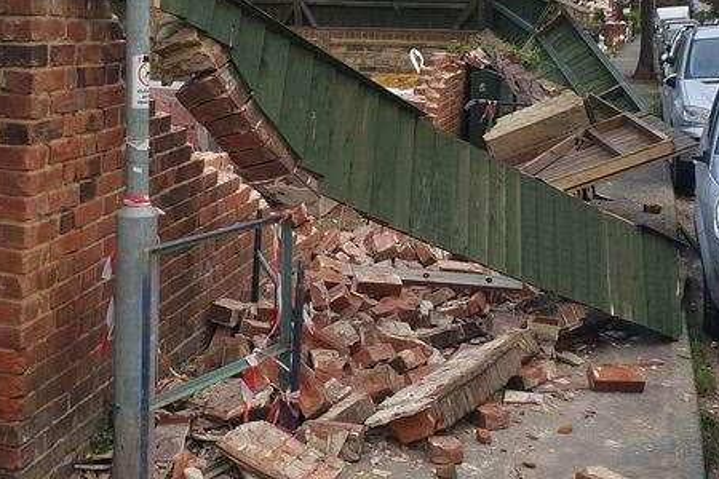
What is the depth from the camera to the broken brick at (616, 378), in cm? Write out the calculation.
Edge pixels: (587, 377), (645, 377)
Physical size across the line of sight ≈ 29.8 cm
Apparent size = 645 - 587 = 58 px
Focal length ≈ 1190 px
Depth = focal length * physical size / apparent size = 1190 * 29.8 / 58 = 611.4 cm
